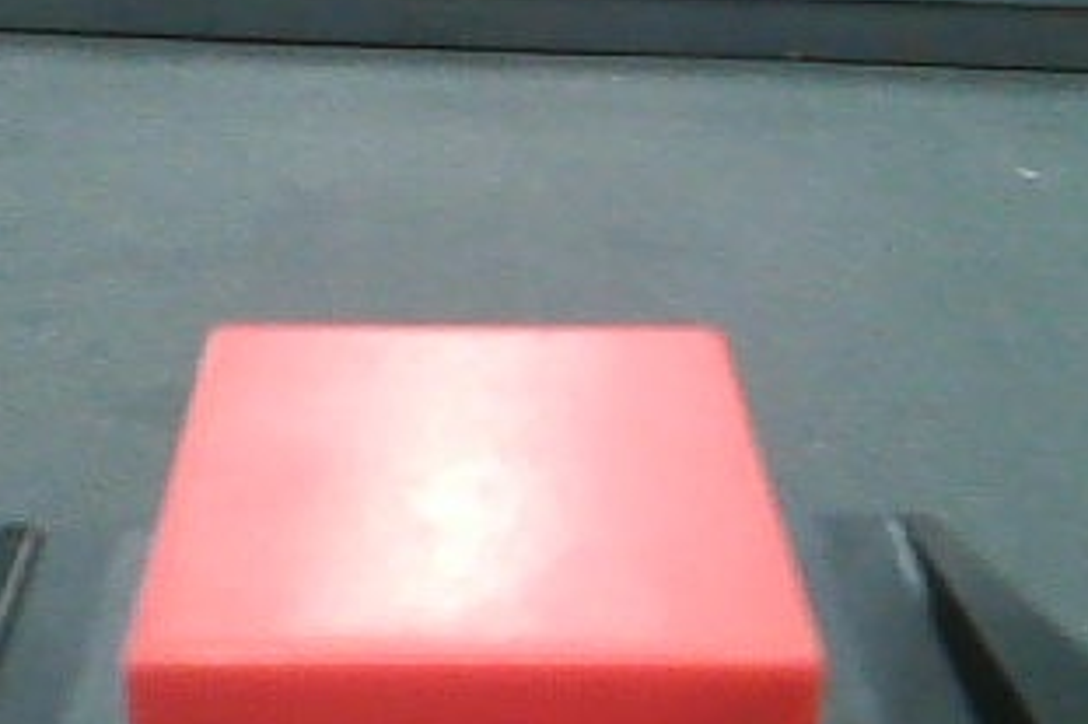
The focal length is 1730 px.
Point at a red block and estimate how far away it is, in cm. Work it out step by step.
Pixel: (481, 659)
Edge pixels: (131, 696), (820, 696)
Span in the image = 820 - 131 = 689 px
True span ~ 3.4 cm
Distance = focal length * true span / span in the image = 1730 * 3.4 / 689 = 8.5 cm
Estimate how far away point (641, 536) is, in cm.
9.0
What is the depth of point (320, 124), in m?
0.91
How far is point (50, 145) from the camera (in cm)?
87.5
